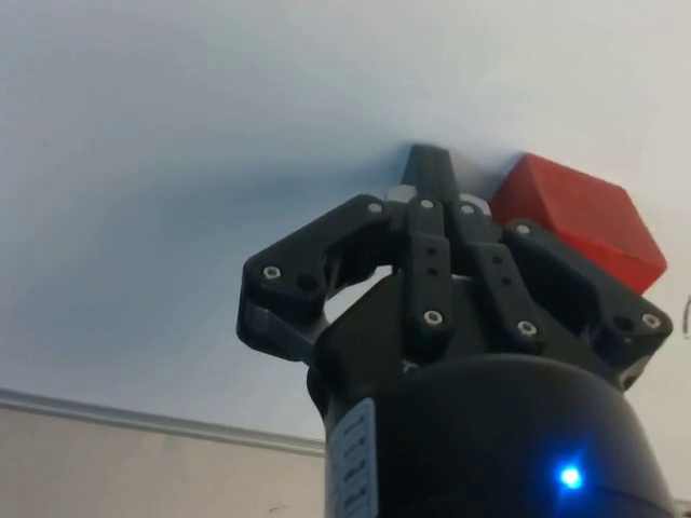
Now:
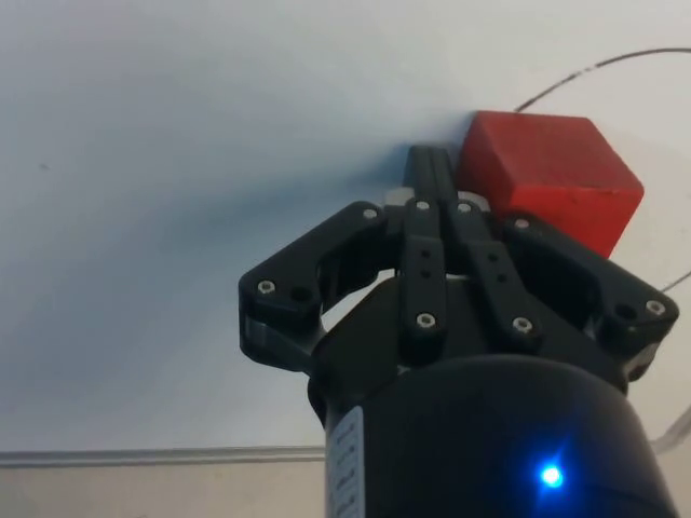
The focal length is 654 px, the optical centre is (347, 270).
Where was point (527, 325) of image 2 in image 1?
moved
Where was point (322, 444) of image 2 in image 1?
hidden
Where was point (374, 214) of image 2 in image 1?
moved
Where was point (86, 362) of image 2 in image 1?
hidden
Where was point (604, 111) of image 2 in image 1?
out of view
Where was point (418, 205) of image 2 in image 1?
moved
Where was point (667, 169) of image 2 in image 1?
out of view
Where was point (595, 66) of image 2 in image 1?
out of view
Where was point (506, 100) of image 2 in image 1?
out of view
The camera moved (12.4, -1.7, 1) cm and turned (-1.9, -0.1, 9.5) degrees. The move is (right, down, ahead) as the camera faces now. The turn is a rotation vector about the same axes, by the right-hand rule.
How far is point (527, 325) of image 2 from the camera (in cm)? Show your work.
Same point in image 1: it moved, so can't triangulate
Estimated depth ≈ 14.2 cm
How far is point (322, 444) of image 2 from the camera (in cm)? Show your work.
Same point in image 1: hidden, so can't triangulate
Estimated depth ≈ 41.1 cm
